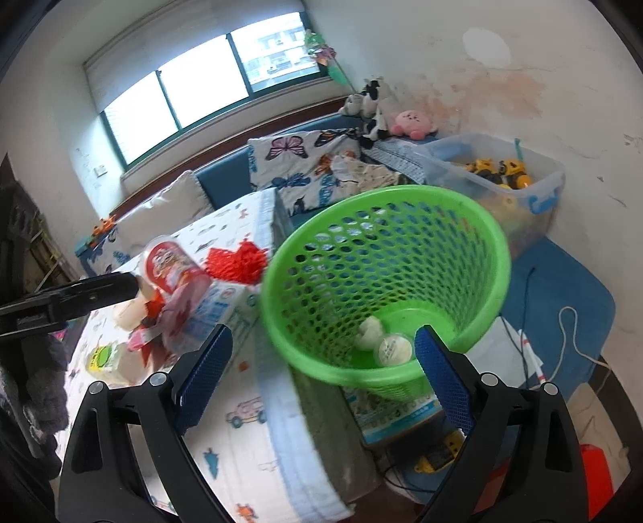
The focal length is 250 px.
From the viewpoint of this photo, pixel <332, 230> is 362 millimeters away.
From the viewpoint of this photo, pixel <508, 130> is 560 millimeters away.
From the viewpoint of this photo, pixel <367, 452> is 314 millimeters away.
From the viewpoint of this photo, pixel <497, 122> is 590 millimeters away.
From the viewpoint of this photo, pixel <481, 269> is 239 millimeters away.
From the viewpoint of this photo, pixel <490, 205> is 499 millimeters away.
